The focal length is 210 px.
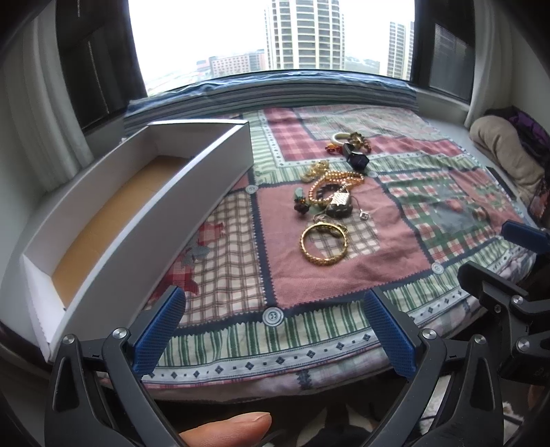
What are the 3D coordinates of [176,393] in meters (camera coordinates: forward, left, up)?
(0.171, 0.112, -0.191)

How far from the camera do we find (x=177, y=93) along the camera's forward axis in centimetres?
61.7

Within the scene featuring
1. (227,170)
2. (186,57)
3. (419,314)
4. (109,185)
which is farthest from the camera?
(186,57)

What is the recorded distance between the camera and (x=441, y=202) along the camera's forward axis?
326mm

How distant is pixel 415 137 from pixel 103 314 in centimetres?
83.5

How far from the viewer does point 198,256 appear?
296mm

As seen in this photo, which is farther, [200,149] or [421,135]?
[421,135]

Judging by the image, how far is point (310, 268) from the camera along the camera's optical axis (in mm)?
271

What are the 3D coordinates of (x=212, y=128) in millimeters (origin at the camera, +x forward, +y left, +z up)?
(393, 126, 205)

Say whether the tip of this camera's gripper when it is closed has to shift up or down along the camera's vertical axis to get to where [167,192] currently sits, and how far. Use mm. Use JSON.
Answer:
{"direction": "up", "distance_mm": 80}

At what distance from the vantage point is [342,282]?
24.4cm

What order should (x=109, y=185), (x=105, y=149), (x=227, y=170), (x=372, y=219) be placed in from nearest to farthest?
(x=372, y=219) → (x=227, y=170) → (x=109, y=185) → (x=105, y=149)

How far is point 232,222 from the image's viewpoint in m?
0.333

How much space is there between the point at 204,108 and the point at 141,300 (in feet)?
2.141

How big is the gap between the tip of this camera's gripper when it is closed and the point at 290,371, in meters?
0.132

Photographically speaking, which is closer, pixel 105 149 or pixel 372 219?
pixel 372 219

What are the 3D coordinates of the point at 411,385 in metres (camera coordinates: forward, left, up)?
(0.041, -0.042, -0.048)

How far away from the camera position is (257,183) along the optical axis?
0.394m

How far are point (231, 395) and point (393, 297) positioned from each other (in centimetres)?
22.6

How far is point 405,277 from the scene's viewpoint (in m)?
0.245

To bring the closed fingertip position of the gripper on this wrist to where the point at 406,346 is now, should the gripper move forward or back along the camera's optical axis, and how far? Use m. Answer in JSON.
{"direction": "back", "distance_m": 0.070}

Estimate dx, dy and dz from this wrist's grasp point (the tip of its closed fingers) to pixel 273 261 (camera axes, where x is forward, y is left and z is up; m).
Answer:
(0.152, -0.001, -0.010)

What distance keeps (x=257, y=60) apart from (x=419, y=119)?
2.293ft

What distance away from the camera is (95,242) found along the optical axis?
0.324 metres

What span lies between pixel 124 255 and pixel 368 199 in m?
0.381

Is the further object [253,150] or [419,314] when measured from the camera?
[253,150]

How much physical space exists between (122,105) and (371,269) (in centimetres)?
107.4
